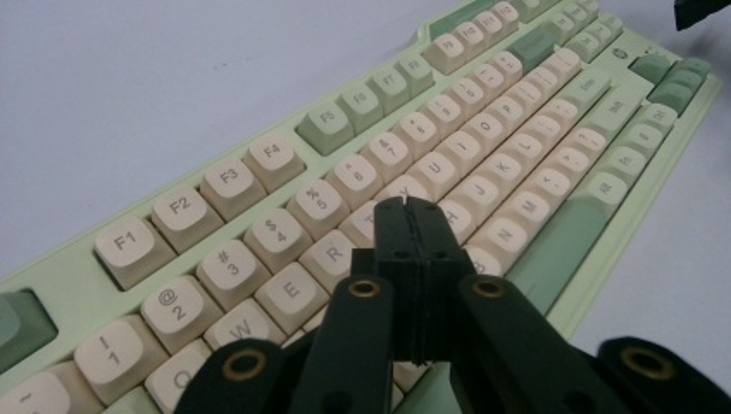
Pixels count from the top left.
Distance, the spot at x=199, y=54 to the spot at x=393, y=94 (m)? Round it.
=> Roughly 0.14 metres in a straight line.
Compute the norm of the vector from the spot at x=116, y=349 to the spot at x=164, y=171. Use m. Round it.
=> approx 0.10 metres
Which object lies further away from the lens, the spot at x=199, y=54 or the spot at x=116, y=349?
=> The farther one is the spot at x=199, y=54.
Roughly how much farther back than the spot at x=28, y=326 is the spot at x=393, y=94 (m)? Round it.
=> Roughly 0.07 metres farther from the camera.
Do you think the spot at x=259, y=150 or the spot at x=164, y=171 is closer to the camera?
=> The spot at x=259, y=150, I think.
